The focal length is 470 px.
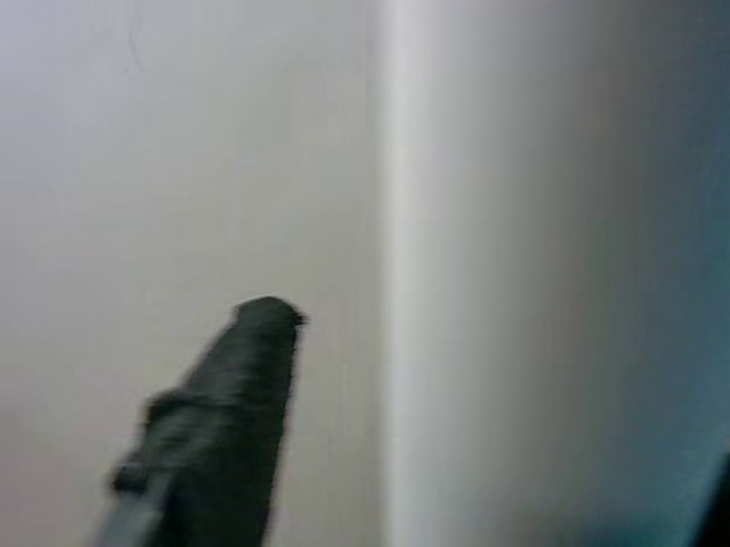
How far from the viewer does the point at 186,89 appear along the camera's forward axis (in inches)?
22.48

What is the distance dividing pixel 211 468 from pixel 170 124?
588mm

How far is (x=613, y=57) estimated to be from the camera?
0.497ft

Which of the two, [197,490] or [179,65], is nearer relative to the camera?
[197,490]

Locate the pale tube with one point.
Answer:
(513, 285)

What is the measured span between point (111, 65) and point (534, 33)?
55.8cm

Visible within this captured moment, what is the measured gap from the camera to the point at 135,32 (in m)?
0.54

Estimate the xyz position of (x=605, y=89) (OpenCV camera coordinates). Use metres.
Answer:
(0.079, -0.064, 0.156)

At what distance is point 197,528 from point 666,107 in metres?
0.18

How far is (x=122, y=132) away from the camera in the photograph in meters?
0.57

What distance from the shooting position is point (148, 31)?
0.54 meters

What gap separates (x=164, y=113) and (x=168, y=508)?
59.6 centimetres

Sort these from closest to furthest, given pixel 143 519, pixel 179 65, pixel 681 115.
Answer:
pixel 143 519
pixel 681 115
pixel 179 65

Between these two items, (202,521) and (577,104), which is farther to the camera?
(577,104)

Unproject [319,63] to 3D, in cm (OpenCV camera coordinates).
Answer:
(-6.4, -27.6, 59.3)

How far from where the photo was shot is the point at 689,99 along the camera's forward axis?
0.15 metres

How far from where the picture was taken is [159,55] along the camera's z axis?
0.55 metres

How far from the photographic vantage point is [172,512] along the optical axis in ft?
0.26
